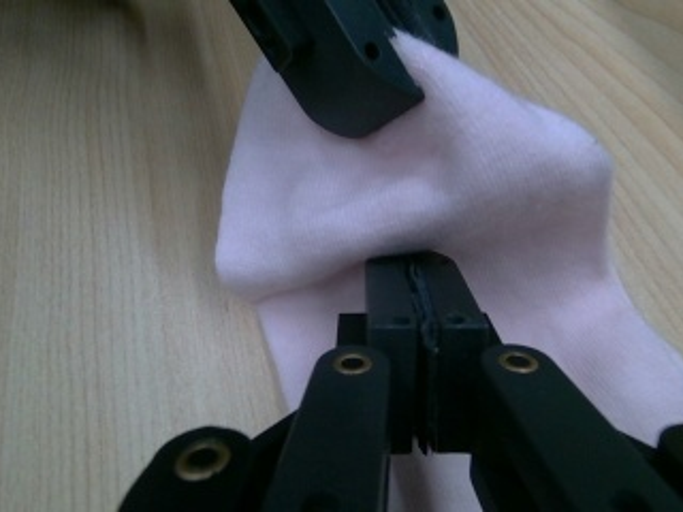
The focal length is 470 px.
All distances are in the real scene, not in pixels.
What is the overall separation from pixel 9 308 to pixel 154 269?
0.04 meters

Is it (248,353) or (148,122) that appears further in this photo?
(148,122)

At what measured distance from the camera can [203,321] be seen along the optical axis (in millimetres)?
116

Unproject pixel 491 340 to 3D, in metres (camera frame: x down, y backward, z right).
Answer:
(0.012, -0.067, 0.022)

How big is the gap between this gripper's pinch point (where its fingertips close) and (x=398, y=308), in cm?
4.1

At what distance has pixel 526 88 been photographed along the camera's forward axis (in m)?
0.15

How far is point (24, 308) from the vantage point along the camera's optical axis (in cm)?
12.0

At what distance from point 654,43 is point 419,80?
0.14 metres

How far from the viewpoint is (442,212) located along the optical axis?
0.254ft

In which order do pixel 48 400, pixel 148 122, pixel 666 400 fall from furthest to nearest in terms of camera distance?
pixel 148 122 → pixel 48 400 → pixel 666 400

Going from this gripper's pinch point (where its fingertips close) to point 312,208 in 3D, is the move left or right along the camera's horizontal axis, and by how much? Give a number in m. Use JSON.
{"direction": "left", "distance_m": 0.020}

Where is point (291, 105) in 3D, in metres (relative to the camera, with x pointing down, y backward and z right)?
(-0.031, -0.097, -0.010)

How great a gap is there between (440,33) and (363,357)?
2.45 inches

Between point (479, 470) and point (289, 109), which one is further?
point (289, 109)

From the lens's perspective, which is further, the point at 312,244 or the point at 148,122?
the point at 148,122

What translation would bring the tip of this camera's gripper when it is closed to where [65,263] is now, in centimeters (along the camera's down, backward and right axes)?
(-0.5, -1.4, -8.8)

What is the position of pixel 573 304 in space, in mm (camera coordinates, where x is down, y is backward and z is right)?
(10, -97, 50)

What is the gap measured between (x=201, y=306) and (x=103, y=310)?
0.03 meters

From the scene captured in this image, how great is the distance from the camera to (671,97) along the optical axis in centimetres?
14.7

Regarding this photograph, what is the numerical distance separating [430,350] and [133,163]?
11.4cm

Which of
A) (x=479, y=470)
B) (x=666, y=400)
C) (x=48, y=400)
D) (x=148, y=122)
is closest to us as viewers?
(x=479, y=470)

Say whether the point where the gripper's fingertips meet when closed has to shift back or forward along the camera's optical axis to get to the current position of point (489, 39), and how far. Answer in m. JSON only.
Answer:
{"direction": "forward", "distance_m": 0.052}

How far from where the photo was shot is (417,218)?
79 mm

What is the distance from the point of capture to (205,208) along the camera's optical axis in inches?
5.21

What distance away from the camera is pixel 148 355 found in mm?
112

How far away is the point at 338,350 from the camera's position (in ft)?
0.21
